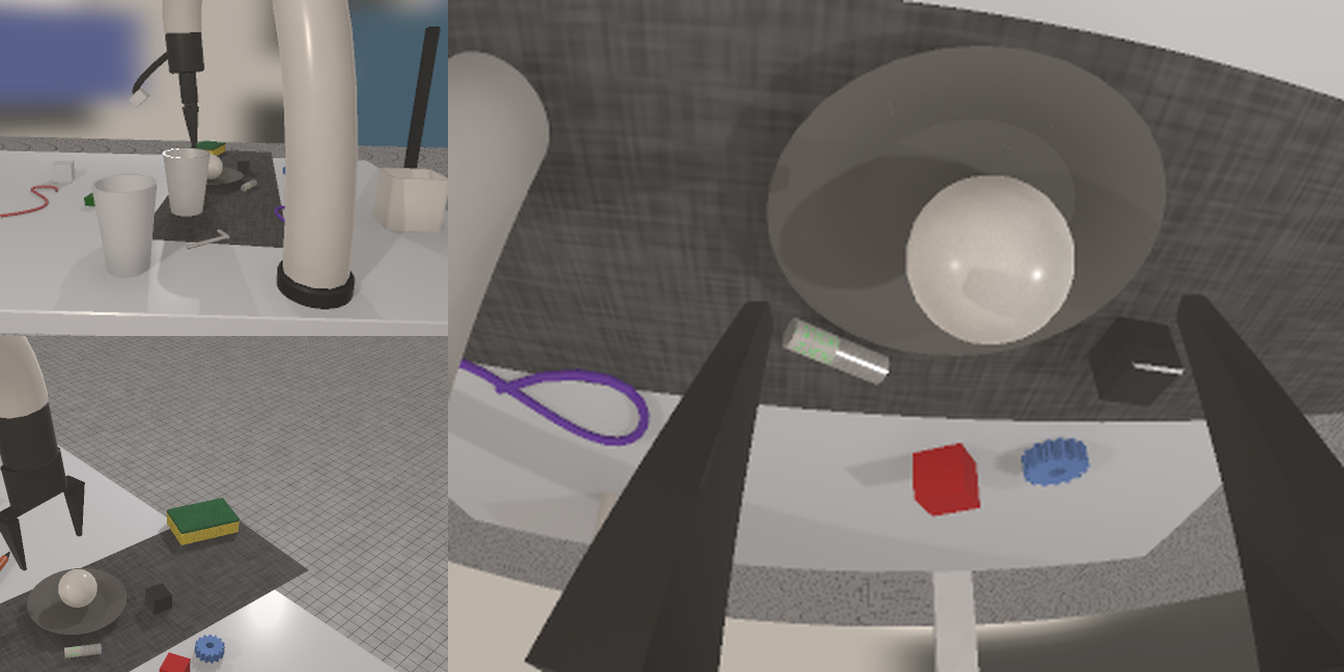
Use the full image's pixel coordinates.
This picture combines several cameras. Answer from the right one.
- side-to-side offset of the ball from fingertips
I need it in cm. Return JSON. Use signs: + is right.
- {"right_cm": 0.7}
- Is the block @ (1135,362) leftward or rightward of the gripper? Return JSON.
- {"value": "right"}
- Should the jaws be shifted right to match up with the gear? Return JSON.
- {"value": true}
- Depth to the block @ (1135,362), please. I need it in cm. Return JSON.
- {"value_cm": 25.8}
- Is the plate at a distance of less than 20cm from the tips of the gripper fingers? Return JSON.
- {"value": true}
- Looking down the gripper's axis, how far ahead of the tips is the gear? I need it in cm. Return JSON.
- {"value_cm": 9.9}
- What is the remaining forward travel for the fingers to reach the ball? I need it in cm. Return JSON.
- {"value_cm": 3.7}
